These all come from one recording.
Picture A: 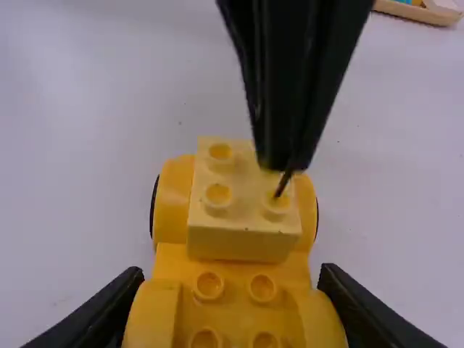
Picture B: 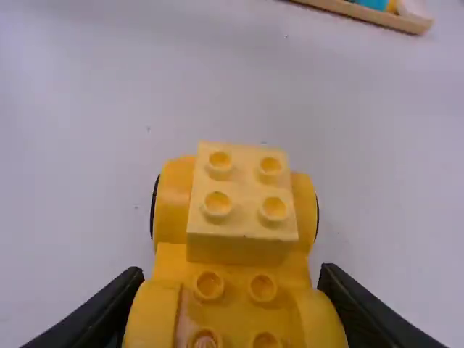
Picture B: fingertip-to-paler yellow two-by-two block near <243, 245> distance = 2 centimeters
